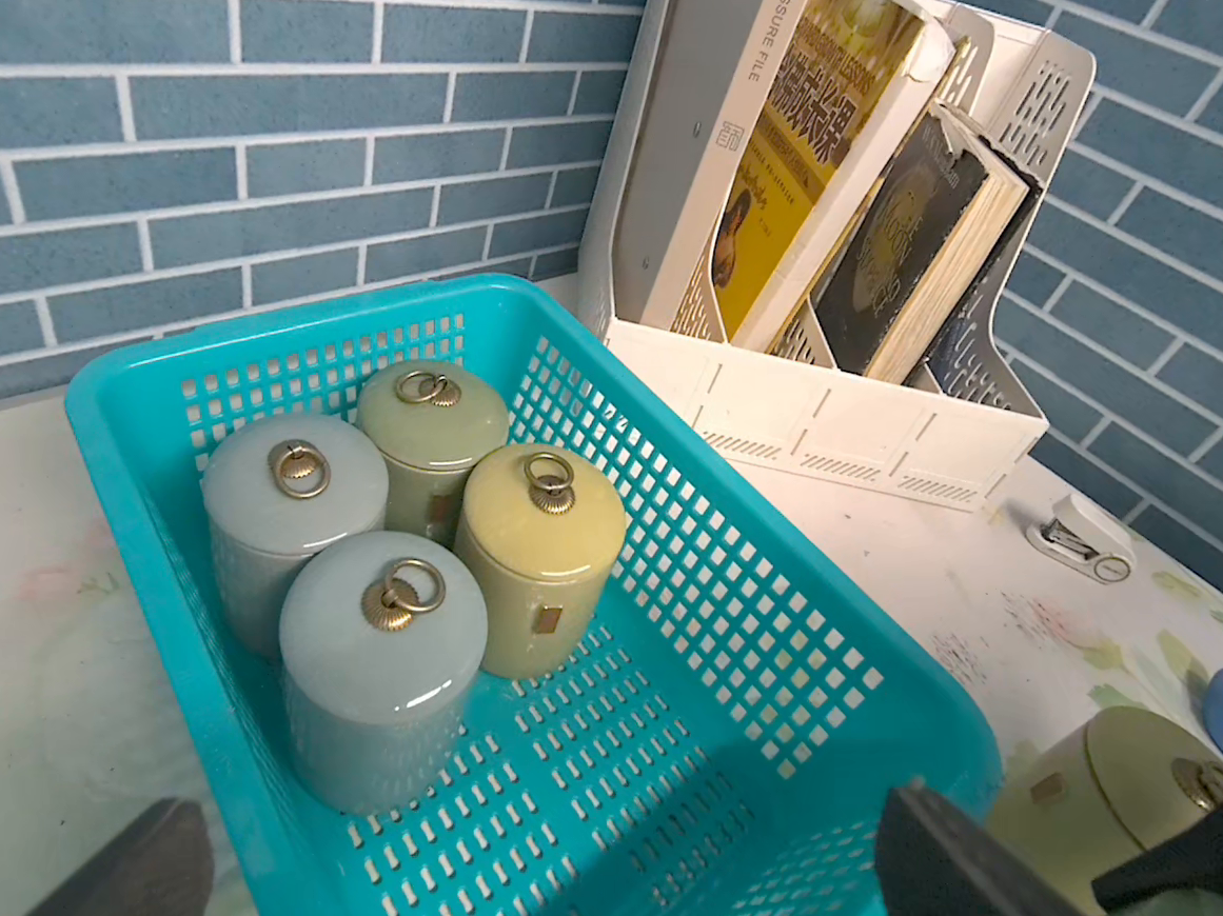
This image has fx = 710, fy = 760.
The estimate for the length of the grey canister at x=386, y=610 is 10.9cm.
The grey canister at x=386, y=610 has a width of 7.1cm.
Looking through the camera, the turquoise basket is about 32.9cm away.
